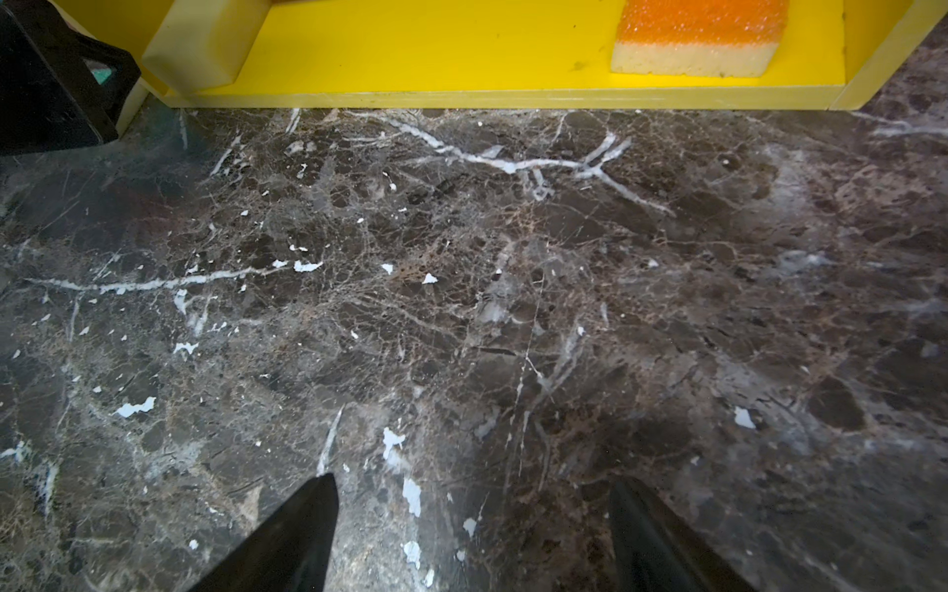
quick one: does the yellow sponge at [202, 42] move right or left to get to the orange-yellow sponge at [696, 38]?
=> Right
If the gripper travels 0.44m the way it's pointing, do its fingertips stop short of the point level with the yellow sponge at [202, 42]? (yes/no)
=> No
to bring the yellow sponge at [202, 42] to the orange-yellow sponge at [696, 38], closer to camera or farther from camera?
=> Closer
